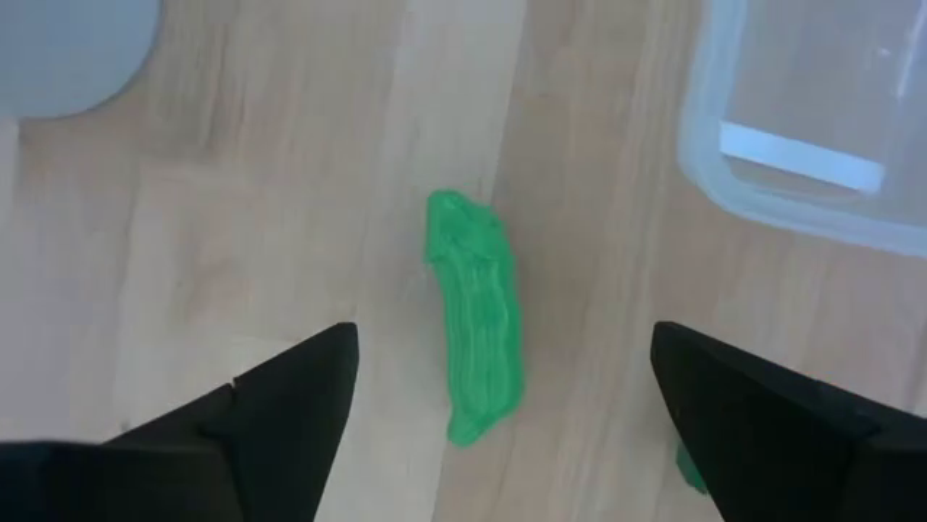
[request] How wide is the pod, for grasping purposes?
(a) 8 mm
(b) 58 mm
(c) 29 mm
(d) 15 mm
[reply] c
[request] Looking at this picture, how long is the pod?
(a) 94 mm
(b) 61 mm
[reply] a
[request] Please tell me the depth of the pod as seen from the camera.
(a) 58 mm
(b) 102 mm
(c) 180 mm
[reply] c
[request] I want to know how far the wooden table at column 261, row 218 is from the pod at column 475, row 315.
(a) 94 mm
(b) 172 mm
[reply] a
